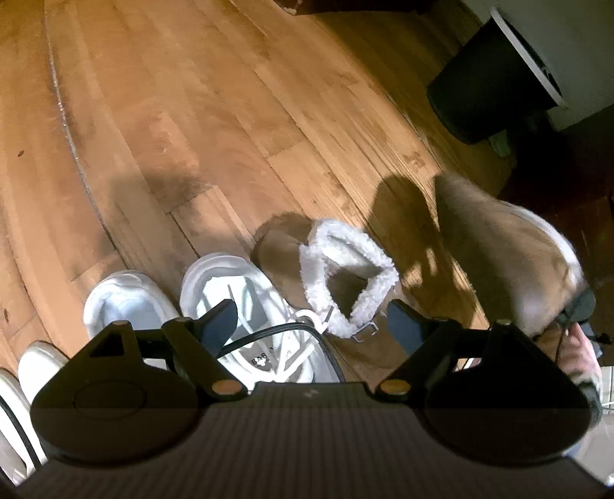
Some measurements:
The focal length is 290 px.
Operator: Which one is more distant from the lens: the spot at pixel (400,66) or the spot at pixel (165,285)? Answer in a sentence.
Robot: Between the spot at pixel (400,66) and the spot at pixel (165,285), the more distant from the lens is the spot at pixel (400,66).
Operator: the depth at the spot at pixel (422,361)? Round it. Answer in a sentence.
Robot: In camera coordinates, the spot at pixel (422,361) has a depth of 7 cm.
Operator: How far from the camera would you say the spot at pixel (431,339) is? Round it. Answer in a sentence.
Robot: The spot at pixel (431,339) is at a depth of 8 cm.
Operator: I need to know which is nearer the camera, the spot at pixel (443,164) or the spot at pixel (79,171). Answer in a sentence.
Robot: In the depth comparison of the spot at pixel (443,164) and the spot at pixel (79,171), the closer one is the spot at pixel (79,171).
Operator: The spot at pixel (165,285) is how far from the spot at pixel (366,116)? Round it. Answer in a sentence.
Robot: The distance of the spot at pixel (366,116) from the spot at pixel (165,285) is about 38 cm.
